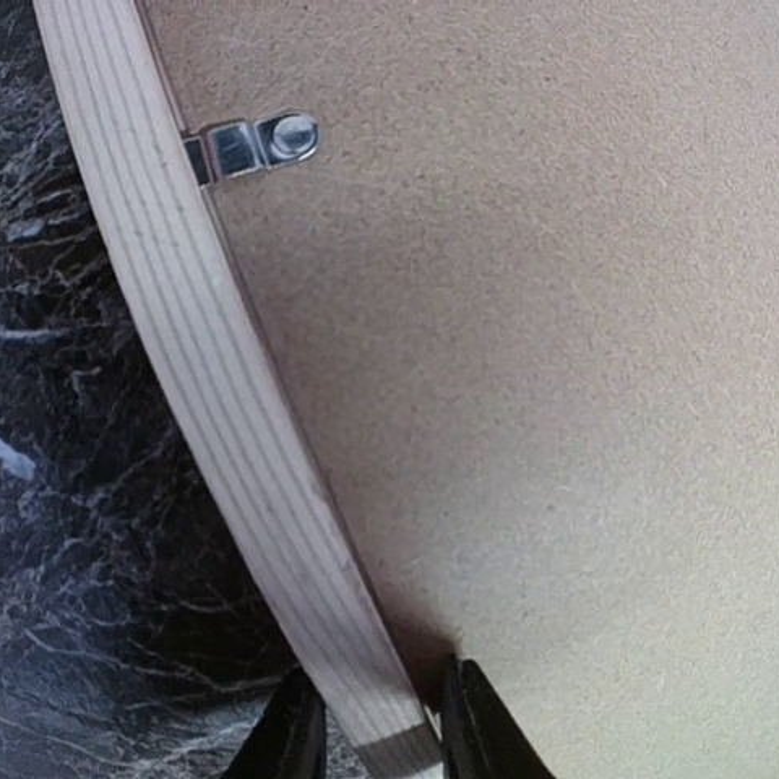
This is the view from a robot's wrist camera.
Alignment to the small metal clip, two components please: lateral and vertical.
Left 0.024 m and up 0.089 m.
